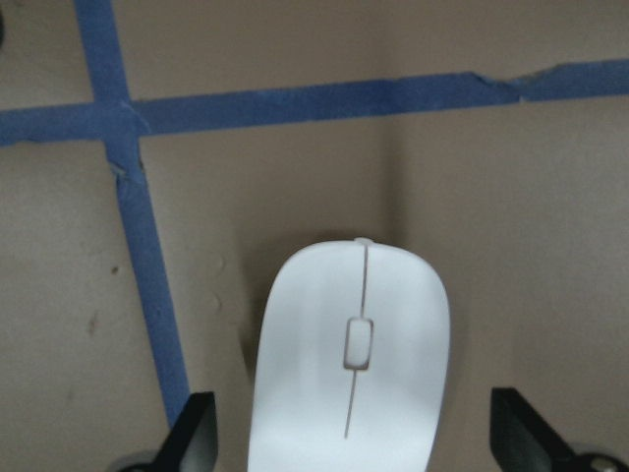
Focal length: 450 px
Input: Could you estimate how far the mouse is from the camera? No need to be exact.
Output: Seen from the camera, the mouse lies at a depth of 135 mm.
